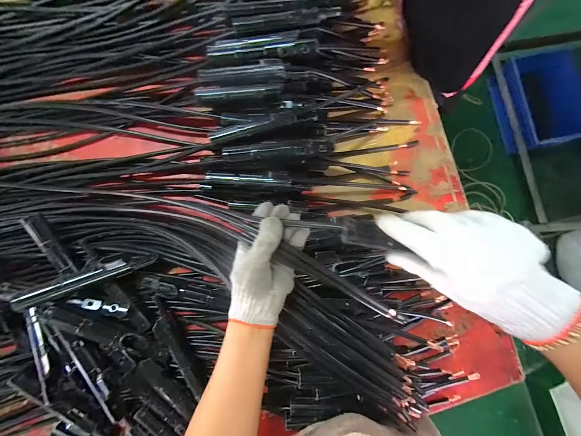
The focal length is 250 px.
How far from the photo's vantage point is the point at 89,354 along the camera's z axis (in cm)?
41.0

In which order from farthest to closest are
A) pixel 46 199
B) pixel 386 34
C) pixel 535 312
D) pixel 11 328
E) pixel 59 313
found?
1. pixel 386 34
2. pixel 46 199
3. pixel 11 328
4. pixel 59 313
5. pixel 535 312

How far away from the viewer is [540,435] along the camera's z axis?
1303 mm

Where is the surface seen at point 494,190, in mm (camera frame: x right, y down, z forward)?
(1099, -148, 1361)

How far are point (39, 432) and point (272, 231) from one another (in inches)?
22.58

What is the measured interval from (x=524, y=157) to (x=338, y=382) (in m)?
1.621

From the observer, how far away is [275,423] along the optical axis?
1.542ft

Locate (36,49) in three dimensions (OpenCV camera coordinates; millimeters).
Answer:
(-528, -351, 525)

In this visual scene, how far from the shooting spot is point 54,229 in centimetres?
44.1

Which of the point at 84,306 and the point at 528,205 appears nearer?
the point at 84,306

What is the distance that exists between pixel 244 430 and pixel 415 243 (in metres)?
0.272

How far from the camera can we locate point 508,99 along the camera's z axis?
4.577ft

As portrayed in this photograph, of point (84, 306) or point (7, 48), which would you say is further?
point (7, 48)

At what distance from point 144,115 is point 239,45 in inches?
9.02

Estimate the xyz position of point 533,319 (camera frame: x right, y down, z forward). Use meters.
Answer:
(0.195, 0.082, 0.203)

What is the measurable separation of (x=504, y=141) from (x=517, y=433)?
155.9cm

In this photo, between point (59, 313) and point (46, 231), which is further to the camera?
point (46, 231)

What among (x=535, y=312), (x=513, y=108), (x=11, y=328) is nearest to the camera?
(x=535, y=312)

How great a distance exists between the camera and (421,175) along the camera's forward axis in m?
0.554

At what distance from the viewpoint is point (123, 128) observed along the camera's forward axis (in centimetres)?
50.4

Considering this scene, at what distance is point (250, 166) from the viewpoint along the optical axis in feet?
1.525

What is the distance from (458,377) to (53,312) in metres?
0.715

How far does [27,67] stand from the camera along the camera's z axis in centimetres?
52.0
